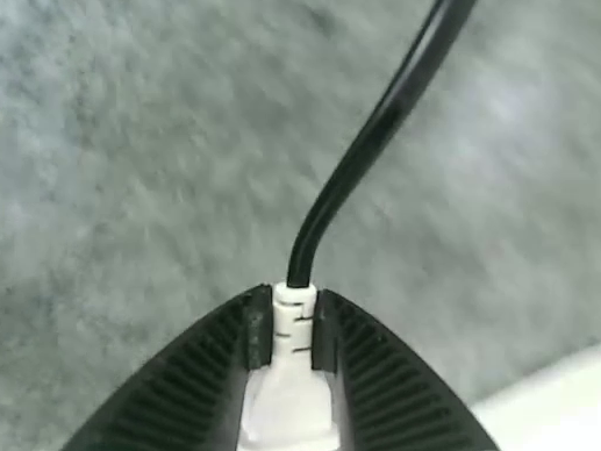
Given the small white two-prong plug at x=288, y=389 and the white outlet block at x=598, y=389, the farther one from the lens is the white outlet block.
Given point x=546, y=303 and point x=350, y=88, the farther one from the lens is point x=546, y=303.
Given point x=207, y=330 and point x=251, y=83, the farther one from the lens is point x=251, y=83.
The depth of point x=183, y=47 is 128 millimetres.
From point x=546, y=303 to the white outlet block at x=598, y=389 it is 29 millimetres.
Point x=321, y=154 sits 139 millimetres from the camera.
